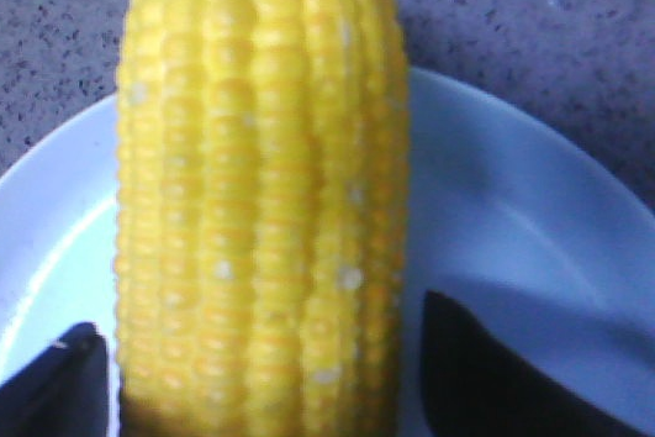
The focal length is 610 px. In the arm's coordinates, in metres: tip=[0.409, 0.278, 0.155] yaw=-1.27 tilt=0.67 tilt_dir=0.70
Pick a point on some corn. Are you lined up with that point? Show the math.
Corn: pixel (264, 70)
Spot straight below the gripper: (271, 362)
Gap right in the image ~ 0.012 m
Gap up in the image ~ 0.041 m
Image right, in the arm's axes = (cos(yaw), sin(yaw)) = (cos(-1.27), sin(-1.27)) = (0.296, -0.955)
Image up, in the arm's axes = (-sin(yaw), cos(yaw)) = (0.955, 0.296)
Move = gap right * image right + gap up * image up = 0.012 * (0.296, -0.955) + 0.041 * (0.955, 0.296) = (0.043, 0.001) m
Goal = tip + move = (0.409, 0.278) + (0.043, 0.001) = (0.452, 0.279) m
Length of the move = sqrt(0.043**2 + 0.001**2) = 0.043 m
Lined up (within 0.02 m)? 0.043 >= 0.02, so no
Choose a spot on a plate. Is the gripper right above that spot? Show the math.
Plate: pixel (524, 231)
Spot straight below the gripper: (271, 362)
Gap right in the image ~ 0.049 m
Gap up in the image ~ 0.026 m
Image right, in the arm's axes = (cos(yaw), sin(yaw)) = (cos(-1.27), sin(-1.27)) = (0.296, -0.955)
Image up, in the arm's axes = (-sin(yaw), cos(yaw)) = (0.955, 0.296)
Move = gap right * image right + gap up * image up = 0.049 * (0.296, -0.955) + 0.026 * (0.955, 0.296) = (0.039, -0.039) m
Goal = tip + move = (0.409, 0.278) + (0.039, -0.039) = (0.448, 0.239) m
Length of the move = sqrt(0.039**2 + (-0.039)**2) = 0.055 m
Lined up (within 0.02 m)? 0.055 >= 0.02, so no
